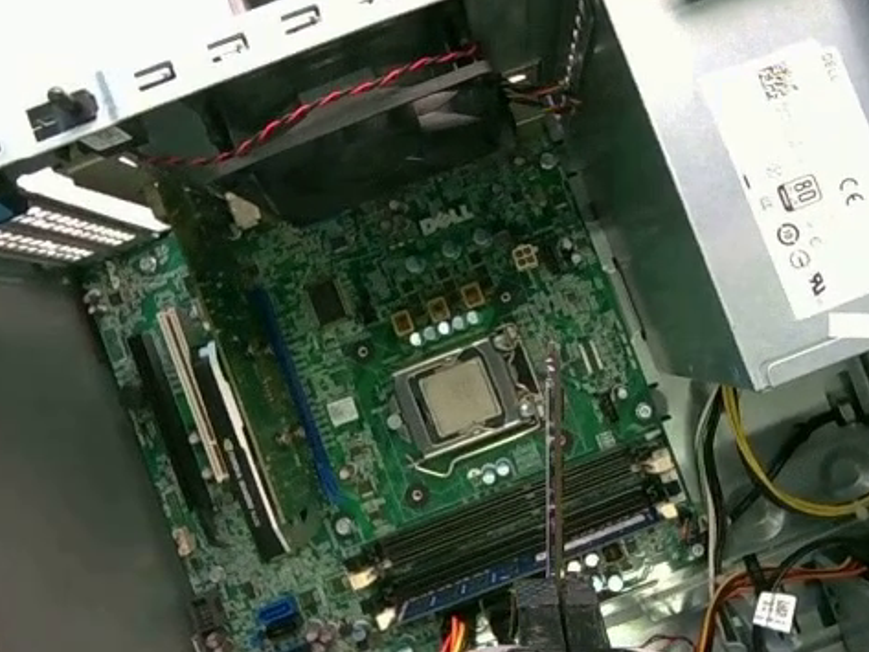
If the arm's fingers were set just wide enough for the grey power supply box located at (770, 175), would they be too wide for the square processor socket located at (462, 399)? Format: JSON
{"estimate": "yes"}
In a smallest-to-largest lineup, would putting the square processor socket after the grey power supply box located at (770, 175) be a mistake? Format: JSON
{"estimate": "yes"}
